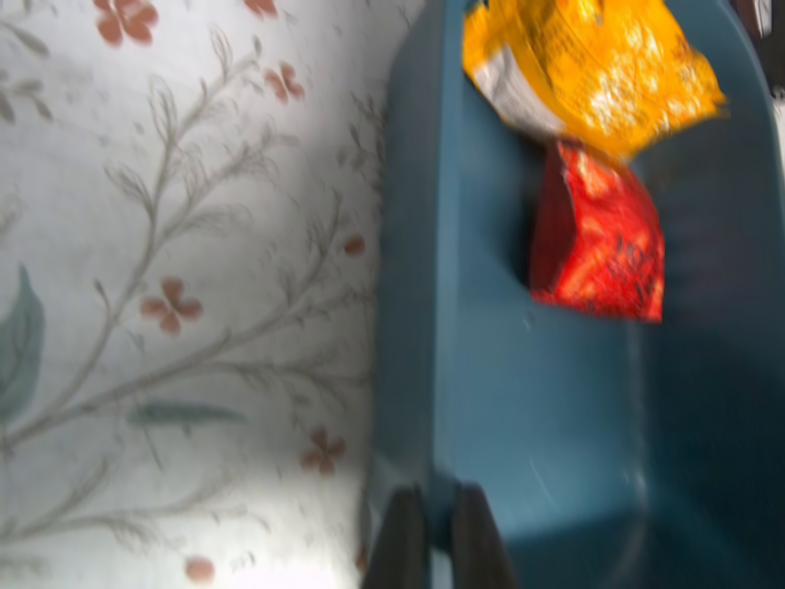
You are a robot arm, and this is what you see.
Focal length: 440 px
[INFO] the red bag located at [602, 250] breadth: 5cm
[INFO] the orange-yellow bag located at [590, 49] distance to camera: 15cm
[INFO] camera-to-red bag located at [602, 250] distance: 16cm
